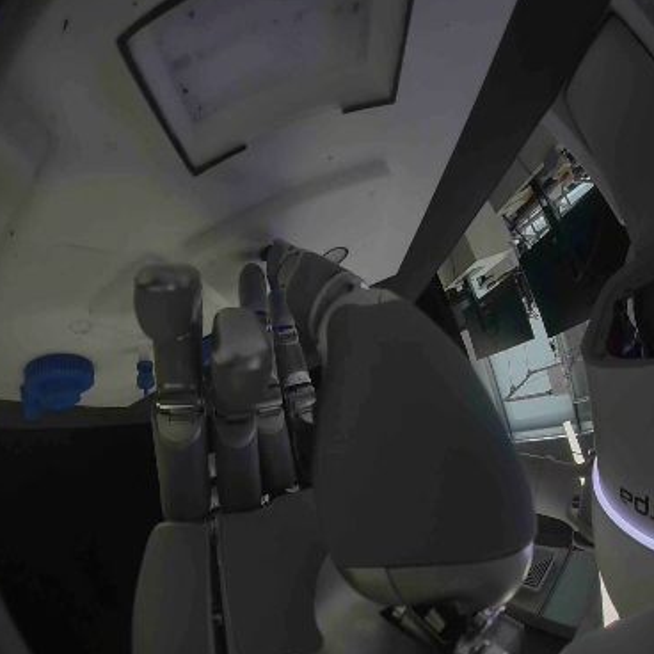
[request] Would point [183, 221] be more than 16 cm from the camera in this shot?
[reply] no
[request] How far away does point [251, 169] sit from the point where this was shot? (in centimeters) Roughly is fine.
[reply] It's about 9 cm away.
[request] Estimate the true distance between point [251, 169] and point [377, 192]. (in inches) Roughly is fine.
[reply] My estimate is 3 in.
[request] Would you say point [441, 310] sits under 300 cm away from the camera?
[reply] yes
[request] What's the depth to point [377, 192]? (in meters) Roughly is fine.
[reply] About 0.13 m.
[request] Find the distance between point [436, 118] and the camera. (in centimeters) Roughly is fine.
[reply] I'd estimate 9 cm.
